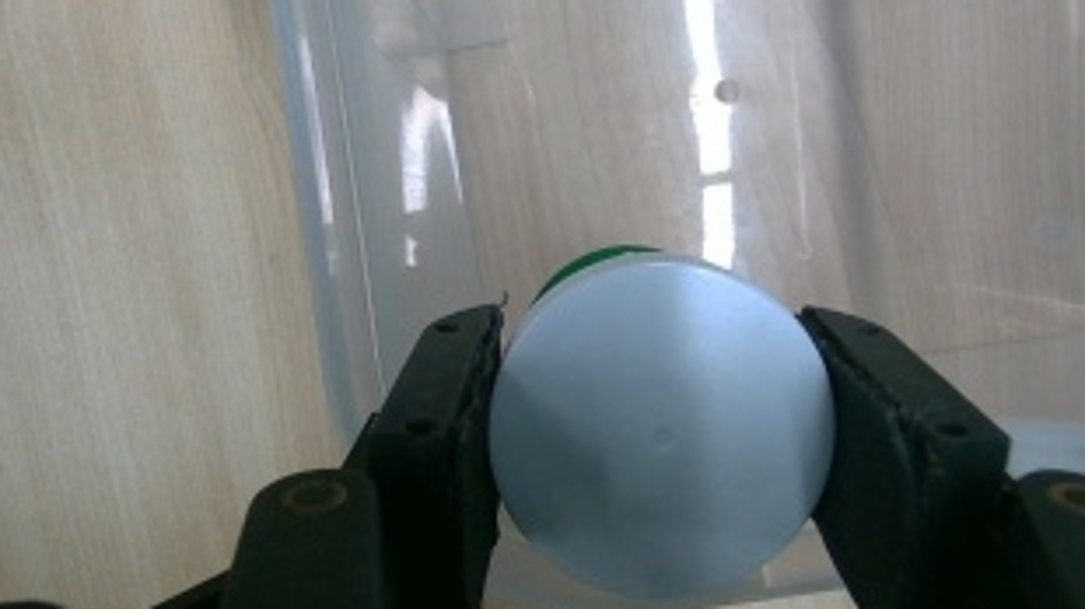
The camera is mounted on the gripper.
Hey, how wide's the round white lid? Report lengths in m. Return JSON. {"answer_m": 0.039}
what depth is the round white lid at
Report lengths in m. Return JSON. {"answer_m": 0.086}
